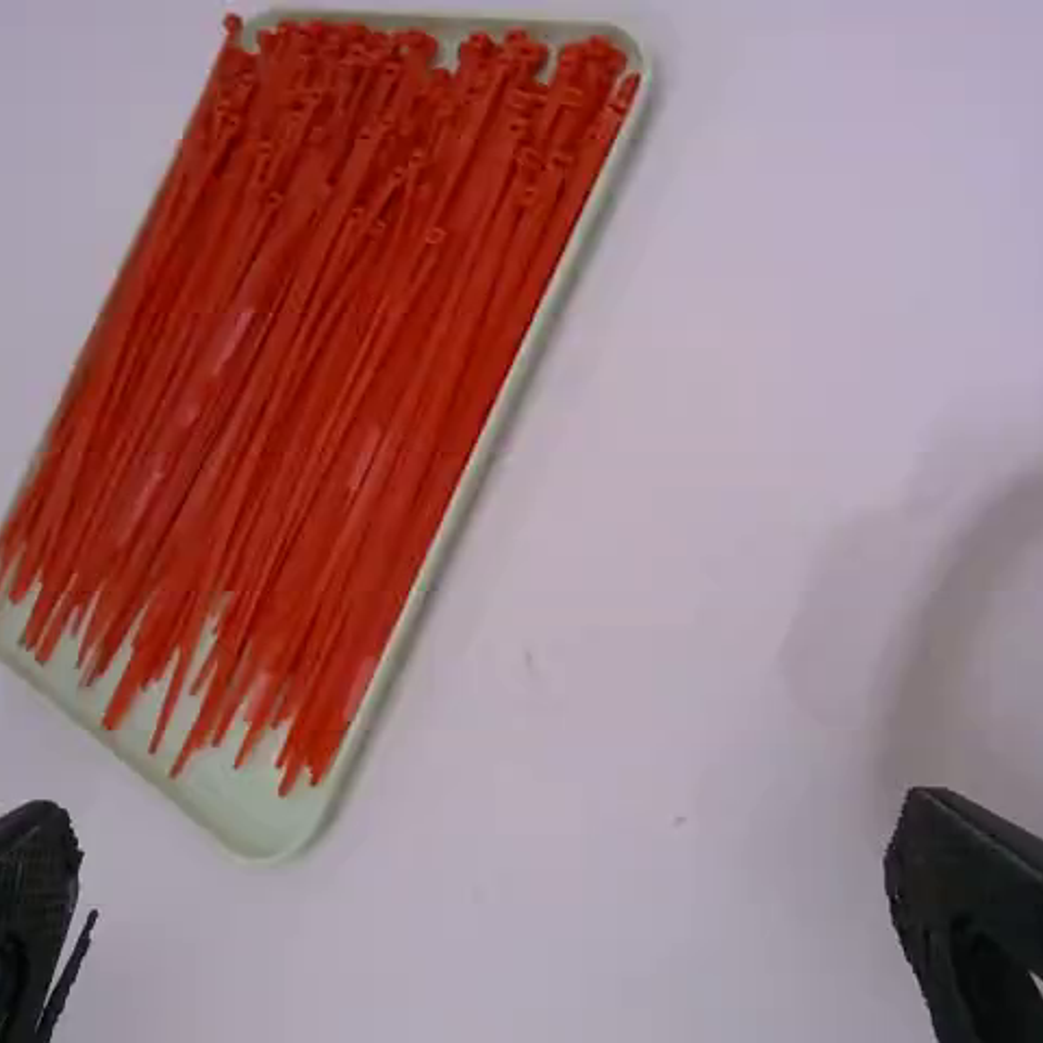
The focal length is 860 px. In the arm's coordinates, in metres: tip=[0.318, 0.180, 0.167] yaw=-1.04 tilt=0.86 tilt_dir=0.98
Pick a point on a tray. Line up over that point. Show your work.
Tray: pixel (264, 824)
Where the gripper would land: (779, 808)
Error right in the picture ~ -0.203 m
Error up in the picture ~ -0.006 m
Picture right, in the arm's axes = (cos(yaw), sin(yaw)) = (cos(-1.04), sin(-1.04)) = (0.506, -0.862)
Picture up, in the arm's axes = (-sin(yaw), cos(yaw)) = (0.862, 0.506)
Move = error right * picture right + error up * picture up = -0.203 * (0.506, -0.862) + (-0.006) * (0.862, 0.506) = (-0.108, 0.172) m
Goal = tip + move = (0.318, 0.180) + (-0.108, 0.172) = (0.210, 0.352) m
Length of the move = sqrt((-0.108)**2 + 0.172**2) = 0.203 m
Lined up already (within 0.02 m)? 0.203 >= 0.02, so no
